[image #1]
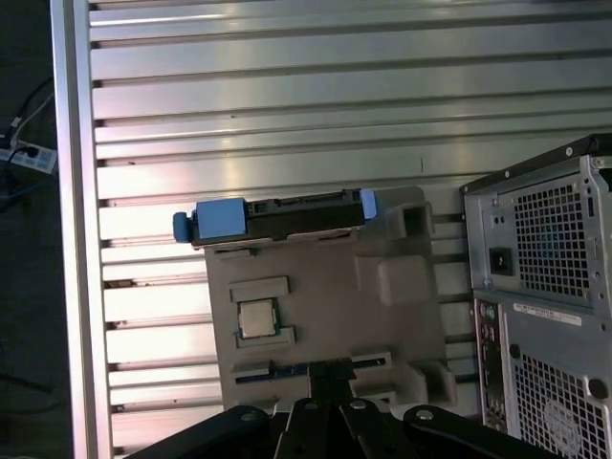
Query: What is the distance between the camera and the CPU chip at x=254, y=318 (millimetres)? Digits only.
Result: 352
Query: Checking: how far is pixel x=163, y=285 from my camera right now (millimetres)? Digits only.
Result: 369
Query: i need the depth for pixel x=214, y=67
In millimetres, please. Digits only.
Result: 378
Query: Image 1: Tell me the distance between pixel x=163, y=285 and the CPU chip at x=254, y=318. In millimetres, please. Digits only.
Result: 97
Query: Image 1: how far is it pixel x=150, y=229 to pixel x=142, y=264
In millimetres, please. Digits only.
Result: 34
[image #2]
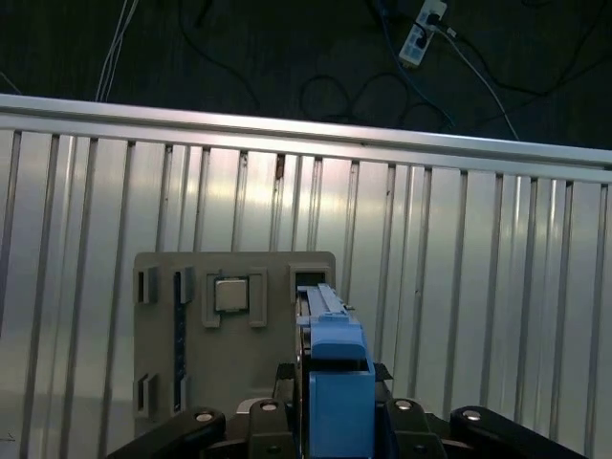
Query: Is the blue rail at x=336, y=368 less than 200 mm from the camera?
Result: yep
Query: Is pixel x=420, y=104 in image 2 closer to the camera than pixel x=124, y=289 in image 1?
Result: nope
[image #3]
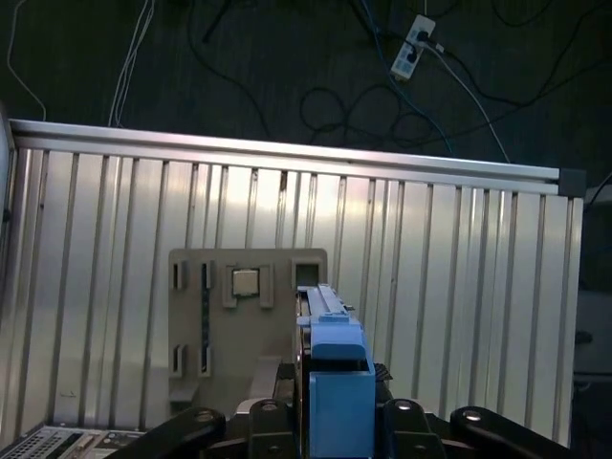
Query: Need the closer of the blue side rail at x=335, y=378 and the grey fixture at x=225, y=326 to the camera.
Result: blue side rail
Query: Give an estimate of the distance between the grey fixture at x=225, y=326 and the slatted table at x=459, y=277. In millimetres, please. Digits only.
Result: 322
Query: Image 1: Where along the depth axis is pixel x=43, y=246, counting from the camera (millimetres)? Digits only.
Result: 1186
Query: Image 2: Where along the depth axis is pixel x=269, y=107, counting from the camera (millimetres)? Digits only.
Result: 1256
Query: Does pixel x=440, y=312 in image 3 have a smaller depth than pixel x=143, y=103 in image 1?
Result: nope
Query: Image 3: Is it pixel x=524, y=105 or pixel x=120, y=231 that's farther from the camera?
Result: pixel x=524, y=105
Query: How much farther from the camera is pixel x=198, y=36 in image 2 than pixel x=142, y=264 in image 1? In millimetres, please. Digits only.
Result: 890
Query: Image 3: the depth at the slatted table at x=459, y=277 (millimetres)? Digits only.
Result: 516
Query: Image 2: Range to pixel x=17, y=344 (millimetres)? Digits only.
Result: 390
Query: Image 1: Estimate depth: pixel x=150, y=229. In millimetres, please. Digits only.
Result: 371
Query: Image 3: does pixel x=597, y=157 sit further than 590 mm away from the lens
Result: yep
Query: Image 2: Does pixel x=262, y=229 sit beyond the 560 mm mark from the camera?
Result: nope
